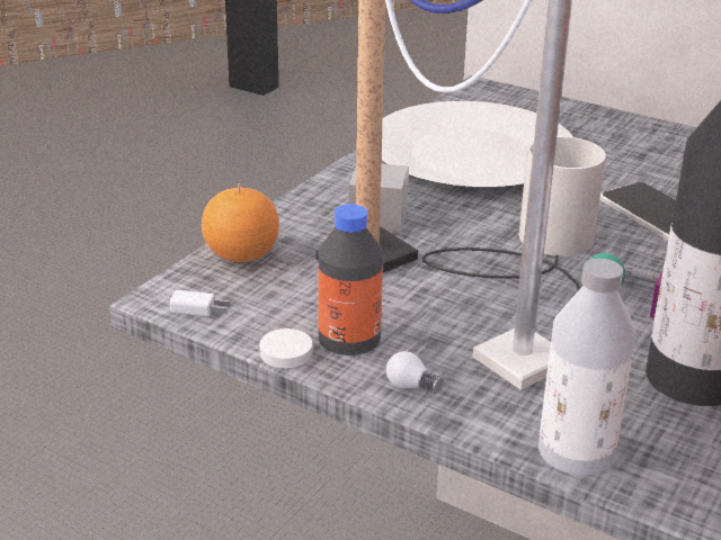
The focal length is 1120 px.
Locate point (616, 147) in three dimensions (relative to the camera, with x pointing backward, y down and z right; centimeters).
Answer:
(-148.2, -16.2, 34.0)

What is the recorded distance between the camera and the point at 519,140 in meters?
1.488

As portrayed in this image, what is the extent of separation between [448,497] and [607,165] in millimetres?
913

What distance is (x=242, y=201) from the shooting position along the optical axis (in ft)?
3.839

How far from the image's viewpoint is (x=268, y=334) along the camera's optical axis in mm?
1071

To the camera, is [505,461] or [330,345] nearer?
[505,461]

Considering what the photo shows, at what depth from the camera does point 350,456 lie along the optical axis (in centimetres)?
225.5

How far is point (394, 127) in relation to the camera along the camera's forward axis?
149.2 centimetres

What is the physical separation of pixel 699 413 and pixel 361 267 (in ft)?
1.077

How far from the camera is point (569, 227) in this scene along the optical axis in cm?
121.4

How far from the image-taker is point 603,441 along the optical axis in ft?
2.973

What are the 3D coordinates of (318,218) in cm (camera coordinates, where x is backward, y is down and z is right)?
(-129.9, -6.0, -4.9)

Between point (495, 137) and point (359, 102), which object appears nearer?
point (359, 102)

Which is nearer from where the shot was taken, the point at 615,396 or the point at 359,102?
the point at 615,396

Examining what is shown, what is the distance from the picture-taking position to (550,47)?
890mm

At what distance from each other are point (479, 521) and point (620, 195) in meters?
0.947

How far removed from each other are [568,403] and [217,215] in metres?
0.450
